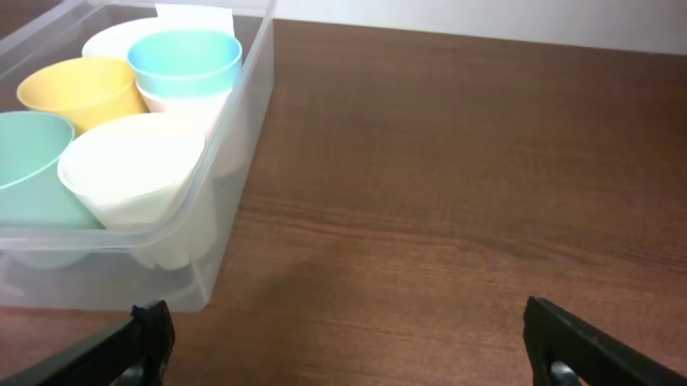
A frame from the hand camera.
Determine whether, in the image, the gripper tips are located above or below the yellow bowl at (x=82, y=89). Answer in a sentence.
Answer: In the image, the gripper tips are below the yellow bowl at (x=82, y=89).
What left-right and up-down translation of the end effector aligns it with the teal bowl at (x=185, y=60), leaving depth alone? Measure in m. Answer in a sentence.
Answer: Relative to where the gripper currently aims, the teal bowl at (x=185, y=60) lies 0.121m to the left and 0.053m up.
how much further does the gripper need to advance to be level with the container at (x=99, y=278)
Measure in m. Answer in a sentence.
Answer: Measured along the approach axis, the fingertips are short of the container at (x=99, y=278) by 0.085m.
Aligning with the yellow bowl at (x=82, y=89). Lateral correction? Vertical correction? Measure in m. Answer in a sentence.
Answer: To face the yellow bowl at (x=82, y=89) head-on, the hand should translate 0.204m to the left and 0.032m up.
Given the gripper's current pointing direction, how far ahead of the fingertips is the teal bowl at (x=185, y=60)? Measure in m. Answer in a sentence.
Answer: Projected onto the approach axis, the distance from the fingertips to the teal bowl at (x=185, y=60) comes to 0.211m.
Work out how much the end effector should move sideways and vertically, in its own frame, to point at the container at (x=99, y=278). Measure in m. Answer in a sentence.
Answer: To line the gripper up with the container at (x=99, y=278) in its own frame, it should move 0.137m to the left and 0.055m down.
